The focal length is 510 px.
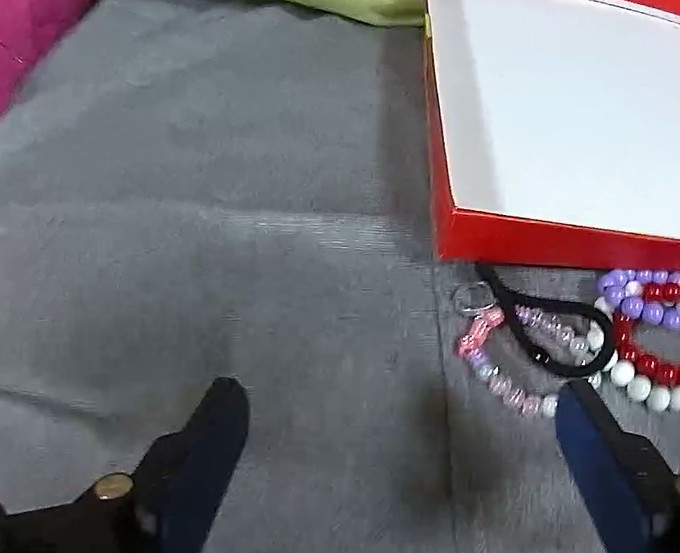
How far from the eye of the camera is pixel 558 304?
188 millimetres

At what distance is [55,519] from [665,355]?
21.2 cm

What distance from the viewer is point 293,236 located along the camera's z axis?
224mm

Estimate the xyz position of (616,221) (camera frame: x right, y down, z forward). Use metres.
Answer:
(0.130, -0.025, 0.210)

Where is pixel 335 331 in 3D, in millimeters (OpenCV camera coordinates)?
(-2, 21, 195)

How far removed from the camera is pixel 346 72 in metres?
0.306

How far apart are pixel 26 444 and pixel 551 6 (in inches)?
16.13

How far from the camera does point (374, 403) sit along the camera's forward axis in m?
0.176

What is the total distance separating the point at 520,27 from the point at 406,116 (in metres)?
0.108

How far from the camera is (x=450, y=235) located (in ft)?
0.601

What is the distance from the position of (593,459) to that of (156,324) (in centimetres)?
16.9

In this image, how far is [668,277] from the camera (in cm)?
18.8

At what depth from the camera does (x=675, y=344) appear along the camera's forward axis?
177 mm

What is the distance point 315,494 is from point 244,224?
0.125 m

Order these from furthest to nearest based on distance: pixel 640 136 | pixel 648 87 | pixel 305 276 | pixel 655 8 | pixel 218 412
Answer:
pixel 655 8
pixel 648 87
pixel 640 136
pixel 305 276
pixel 218 412

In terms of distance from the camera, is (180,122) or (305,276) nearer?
(305,276)

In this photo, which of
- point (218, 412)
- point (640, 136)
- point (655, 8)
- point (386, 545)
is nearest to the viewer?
point (218, 412)

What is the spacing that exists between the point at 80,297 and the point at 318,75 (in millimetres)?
198

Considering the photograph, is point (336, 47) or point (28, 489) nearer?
point (28, 489)

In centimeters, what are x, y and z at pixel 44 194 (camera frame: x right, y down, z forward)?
(-17.0, -4.4, 24.8)

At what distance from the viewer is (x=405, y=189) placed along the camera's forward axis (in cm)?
24.1

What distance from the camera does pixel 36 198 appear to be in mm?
247

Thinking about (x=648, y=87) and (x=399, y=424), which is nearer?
(x=399, y=424)
